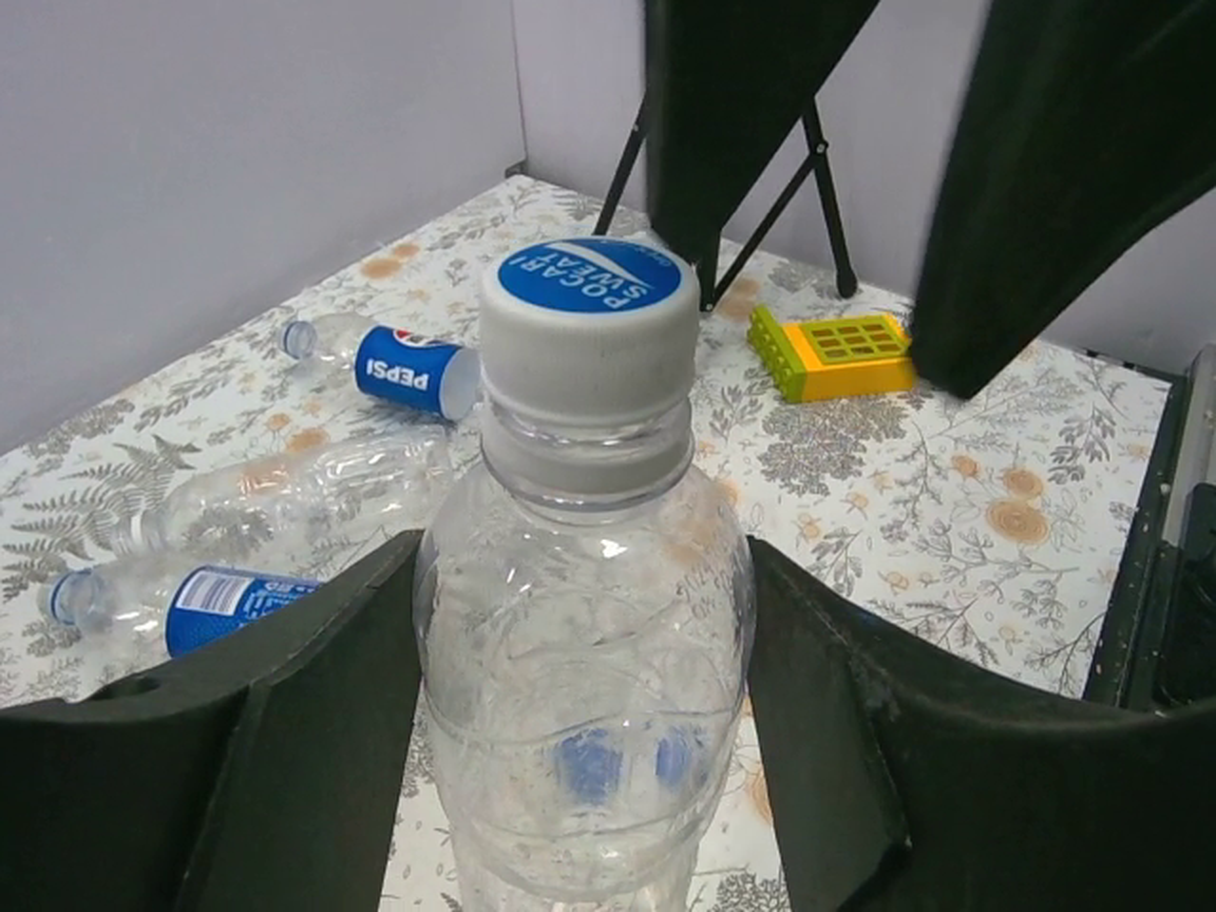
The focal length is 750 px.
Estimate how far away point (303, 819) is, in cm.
8.4
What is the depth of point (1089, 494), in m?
0.520
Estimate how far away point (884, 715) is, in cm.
7.3
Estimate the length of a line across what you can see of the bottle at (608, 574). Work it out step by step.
Physical size ~ 5.6 cm
Edges: (417, 574), (751, 574)
Size in pixels = 751 - 417 = 334 px
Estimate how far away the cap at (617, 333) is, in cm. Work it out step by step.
Physical size ~ 2.8 cm
Edges: (479, 333), (696, 333)
Size in pixels = 696 - 479 = 217 px
Depth = focal length * physical size / size in pixels = 750 * 2.8 / 217 = 9.7 cm
